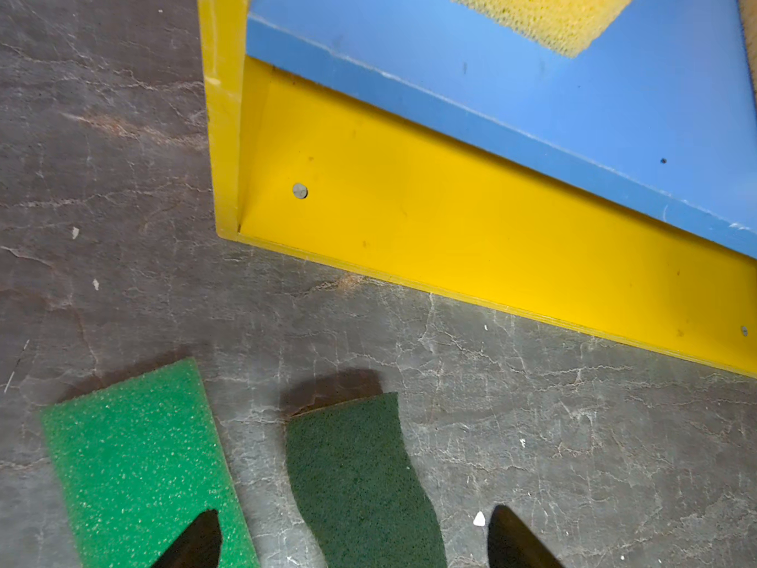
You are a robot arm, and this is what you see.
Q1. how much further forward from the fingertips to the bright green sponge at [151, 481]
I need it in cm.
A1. Approx. 6.2 cm

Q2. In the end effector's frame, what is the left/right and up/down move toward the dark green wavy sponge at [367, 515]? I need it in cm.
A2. 0.7 cm right, then 9.1 cm down

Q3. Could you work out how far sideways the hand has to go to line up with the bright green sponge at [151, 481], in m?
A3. 0.096 m left

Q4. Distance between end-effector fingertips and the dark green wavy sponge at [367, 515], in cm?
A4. Approx. 11.5 cm

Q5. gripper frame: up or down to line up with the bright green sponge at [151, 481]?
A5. Down

